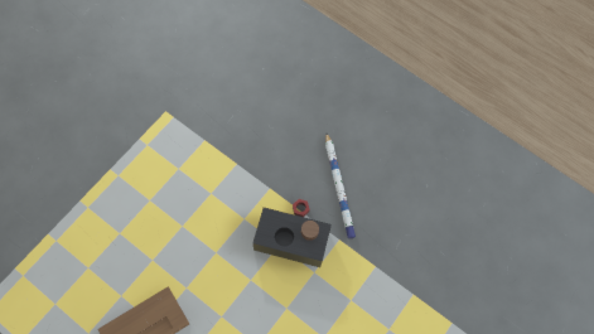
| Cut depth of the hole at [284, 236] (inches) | 0.8 inches |
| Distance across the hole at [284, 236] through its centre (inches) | 0.9 inches |
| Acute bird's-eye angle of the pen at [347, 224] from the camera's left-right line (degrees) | 79 degrees |
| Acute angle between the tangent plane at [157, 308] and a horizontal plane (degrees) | 0 degrees |
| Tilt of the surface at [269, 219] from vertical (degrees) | 90 degrees |
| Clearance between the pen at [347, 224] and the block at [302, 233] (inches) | 0.8 inches |
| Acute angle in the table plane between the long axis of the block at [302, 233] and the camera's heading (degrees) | 81 degrees |
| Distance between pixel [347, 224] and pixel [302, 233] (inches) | 2.8 inches |
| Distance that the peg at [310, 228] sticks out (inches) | 0.5 inches |
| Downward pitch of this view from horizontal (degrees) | 68 degrees |
